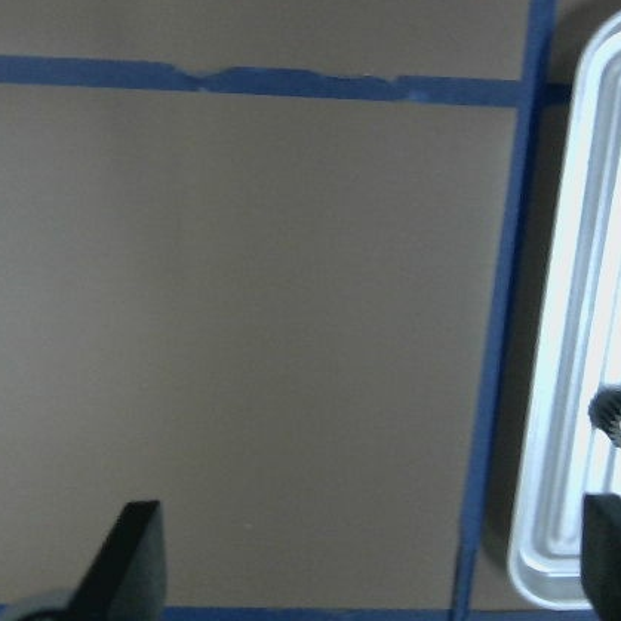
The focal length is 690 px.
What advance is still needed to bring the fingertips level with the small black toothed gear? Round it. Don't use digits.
Five inches
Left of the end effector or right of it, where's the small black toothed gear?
Right
